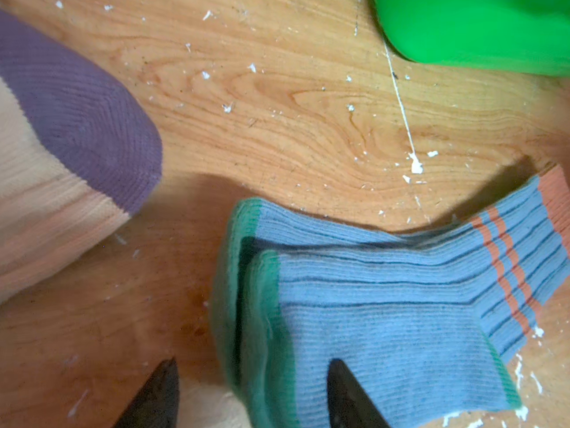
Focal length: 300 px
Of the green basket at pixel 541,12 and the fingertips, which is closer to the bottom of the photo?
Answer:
the fingertips
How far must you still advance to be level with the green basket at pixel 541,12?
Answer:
roughly 0.105 m
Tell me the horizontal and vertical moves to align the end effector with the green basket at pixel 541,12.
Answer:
0.142 m right / 0.102 m up
